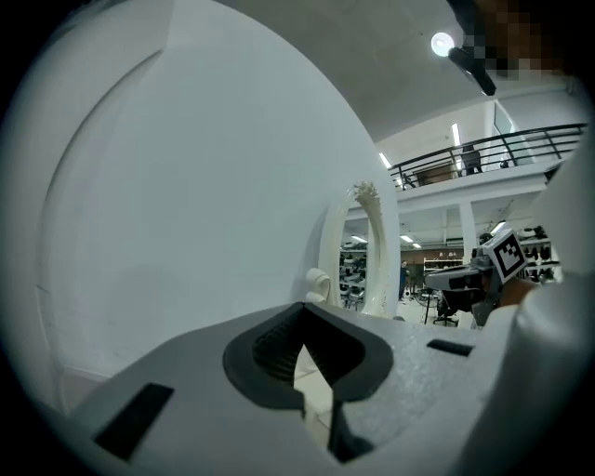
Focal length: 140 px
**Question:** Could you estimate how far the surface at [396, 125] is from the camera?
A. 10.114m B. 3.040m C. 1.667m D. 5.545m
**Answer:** B. 3.040m

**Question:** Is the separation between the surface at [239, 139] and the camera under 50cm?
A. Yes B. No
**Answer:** A. Yes

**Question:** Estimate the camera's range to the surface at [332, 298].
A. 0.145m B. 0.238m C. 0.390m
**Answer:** C. 0.390m

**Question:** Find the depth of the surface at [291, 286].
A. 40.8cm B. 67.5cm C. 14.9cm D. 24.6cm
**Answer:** A. 40.8cm

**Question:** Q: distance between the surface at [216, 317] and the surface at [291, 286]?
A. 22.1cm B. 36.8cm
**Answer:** A. 22.1cm

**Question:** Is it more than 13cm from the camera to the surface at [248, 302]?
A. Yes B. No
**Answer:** A. Yes

